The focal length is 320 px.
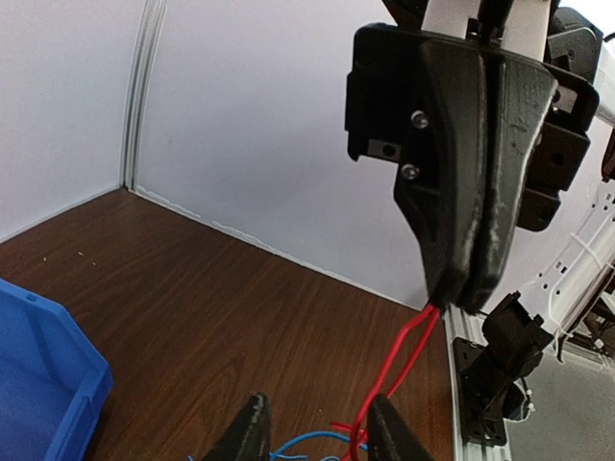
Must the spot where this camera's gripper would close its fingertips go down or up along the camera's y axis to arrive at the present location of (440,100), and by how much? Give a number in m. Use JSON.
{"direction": "up", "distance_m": 0.088}

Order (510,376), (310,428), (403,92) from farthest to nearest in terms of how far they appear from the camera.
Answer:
(510,376)
(310,428)
(403,92)

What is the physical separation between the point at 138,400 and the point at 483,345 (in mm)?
526

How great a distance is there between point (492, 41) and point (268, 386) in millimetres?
352

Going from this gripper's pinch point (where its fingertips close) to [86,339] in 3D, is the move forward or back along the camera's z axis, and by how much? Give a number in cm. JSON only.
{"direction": "forward", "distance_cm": 11.7}

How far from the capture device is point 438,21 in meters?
0.091

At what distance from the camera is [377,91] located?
0.340 ft

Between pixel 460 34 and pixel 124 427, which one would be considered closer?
pixel 460 34

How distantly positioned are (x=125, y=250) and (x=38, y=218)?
0.215 m

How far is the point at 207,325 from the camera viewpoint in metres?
0.379

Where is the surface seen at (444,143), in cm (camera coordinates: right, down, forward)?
(3.0, -2.3, 7.0)

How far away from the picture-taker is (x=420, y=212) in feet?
0.320

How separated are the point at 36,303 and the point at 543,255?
732 mm

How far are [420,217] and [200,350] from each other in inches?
12.78

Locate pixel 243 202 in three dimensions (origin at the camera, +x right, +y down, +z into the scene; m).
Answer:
(-0.140, -0.074, 0.614)

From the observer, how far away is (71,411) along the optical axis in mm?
176

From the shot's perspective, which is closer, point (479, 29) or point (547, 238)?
point (479, 29)

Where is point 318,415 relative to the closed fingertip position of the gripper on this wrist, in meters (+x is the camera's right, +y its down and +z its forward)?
(0.002, 0.135, 0.220)

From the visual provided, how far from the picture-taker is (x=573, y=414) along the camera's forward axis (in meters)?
0.374

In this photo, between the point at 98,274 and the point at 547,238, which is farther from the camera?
the point at 547,238

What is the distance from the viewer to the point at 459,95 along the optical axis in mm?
71

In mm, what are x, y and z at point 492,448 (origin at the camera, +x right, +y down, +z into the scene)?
(222, 261, 308)

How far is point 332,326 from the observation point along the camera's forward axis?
44.9 centimetres

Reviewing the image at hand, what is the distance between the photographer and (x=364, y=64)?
0.099m

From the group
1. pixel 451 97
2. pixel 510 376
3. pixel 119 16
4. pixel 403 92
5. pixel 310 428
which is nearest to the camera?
pixel 451 97

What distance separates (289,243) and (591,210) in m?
0.507

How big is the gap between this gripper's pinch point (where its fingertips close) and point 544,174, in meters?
0.117
